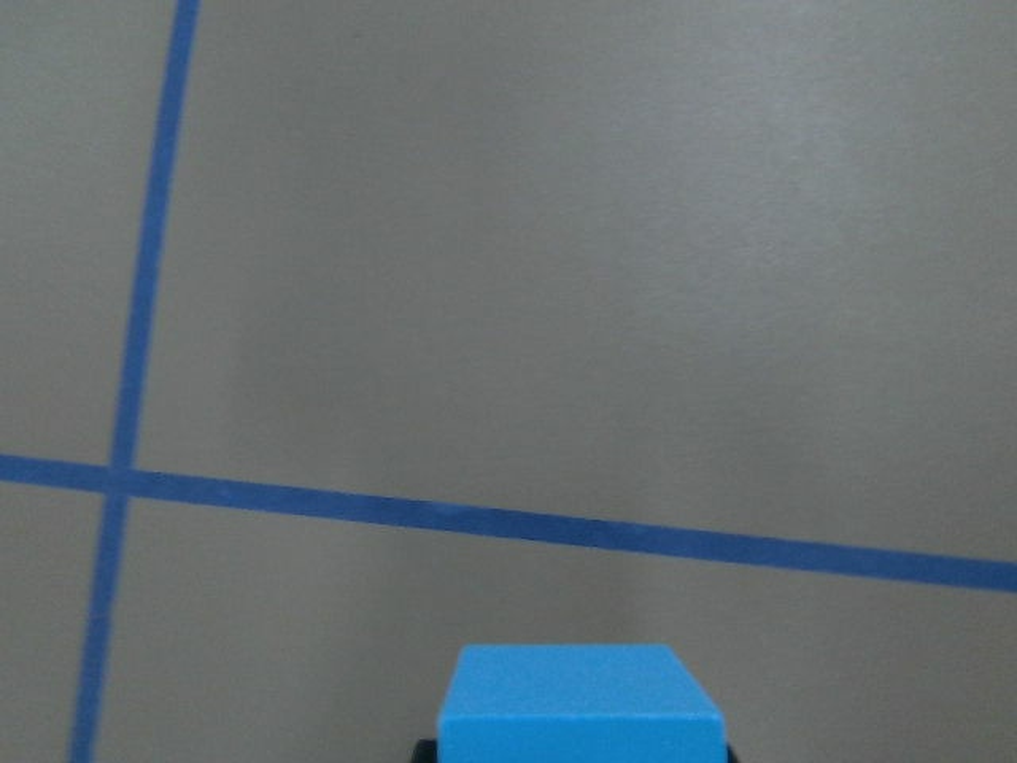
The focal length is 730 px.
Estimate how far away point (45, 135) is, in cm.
30.1
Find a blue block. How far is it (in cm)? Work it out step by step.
Position in the image: (620, 703)
Opposite edges: (444, 704), (712, 704)
Apparent size = 712 - 444 = 268 px
True size: about 5.1 cm
Depth = focal length * true size / apparent size = 730 * 5.1 / 268 = 13.9 cm
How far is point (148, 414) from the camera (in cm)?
27.9
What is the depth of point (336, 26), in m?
0.297
